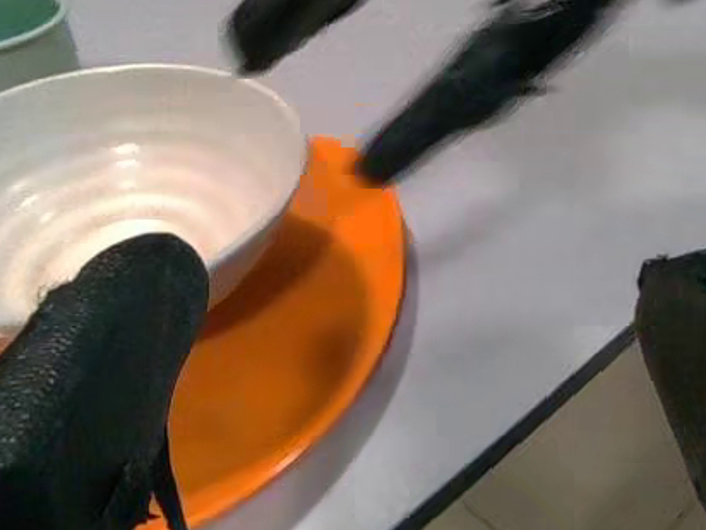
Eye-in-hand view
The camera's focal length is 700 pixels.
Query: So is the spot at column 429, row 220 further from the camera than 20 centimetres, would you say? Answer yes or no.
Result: yes
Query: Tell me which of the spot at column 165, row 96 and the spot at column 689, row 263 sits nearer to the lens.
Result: spot at column 689, row 263
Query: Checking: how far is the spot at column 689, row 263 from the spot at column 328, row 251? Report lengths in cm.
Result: 22.4
